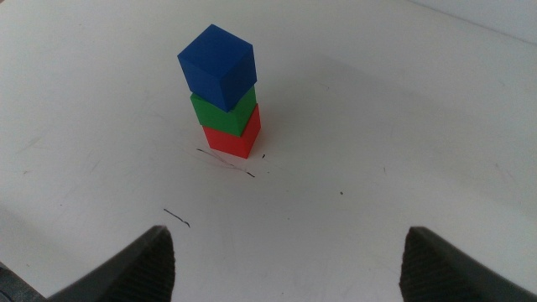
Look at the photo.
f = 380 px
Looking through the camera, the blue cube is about 34.2 cm away.
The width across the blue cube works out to 6.8 cm.
